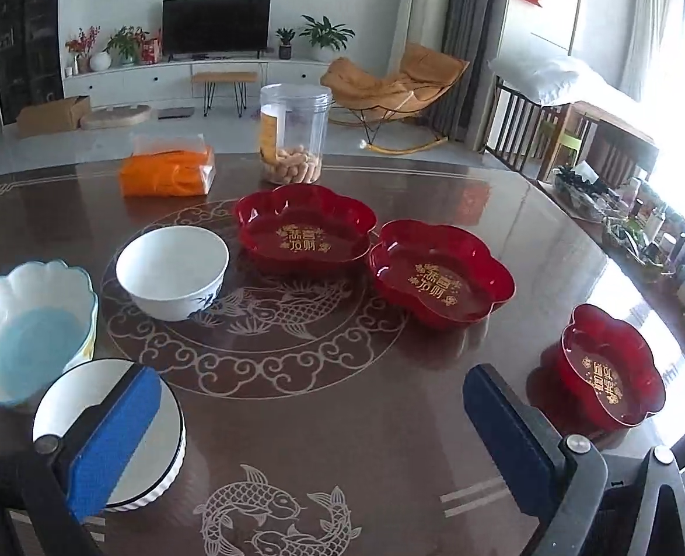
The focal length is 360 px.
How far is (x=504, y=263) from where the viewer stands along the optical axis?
1.632 feet

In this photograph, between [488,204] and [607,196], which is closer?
[488,204]

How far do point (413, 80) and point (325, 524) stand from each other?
2.471 metres

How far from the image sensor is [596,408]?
27.7cm

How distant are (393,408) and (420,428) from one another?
0.098 feet

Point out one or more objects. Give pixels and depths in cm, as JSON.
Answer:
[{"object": "table", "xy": [305, 446], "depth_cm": 26.0}, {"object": "orange tissue pack", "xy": [168, 169], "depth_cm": 47.9}, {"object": "white ribbed dish", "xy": [155, 445], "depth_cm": 20.0}]

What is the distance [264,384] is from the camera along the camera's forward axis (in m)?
0.297

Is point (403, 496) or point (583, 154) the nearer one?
point (403, 496)

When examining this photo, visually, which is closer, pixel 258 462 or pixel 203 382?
pixel 258 462

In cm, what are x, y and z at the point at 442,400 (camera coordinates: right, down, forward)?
(9.4, 11.3, 31.0)

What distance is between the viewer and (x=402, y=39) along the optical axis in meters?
2.364

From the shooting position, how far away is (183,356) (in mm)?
301

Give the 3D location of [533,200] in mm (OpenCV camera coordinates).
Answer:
(426, -166, 704)

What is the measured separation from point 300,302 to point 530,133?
2327mm

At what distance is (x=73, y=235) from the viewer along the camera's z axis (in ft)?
1.302

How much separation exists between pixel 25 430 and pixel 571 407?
0.531 m

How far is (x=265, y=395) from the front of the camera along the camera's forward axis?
0.949 ft

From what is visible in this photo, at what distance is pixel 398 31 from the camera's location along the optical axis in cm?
232.4
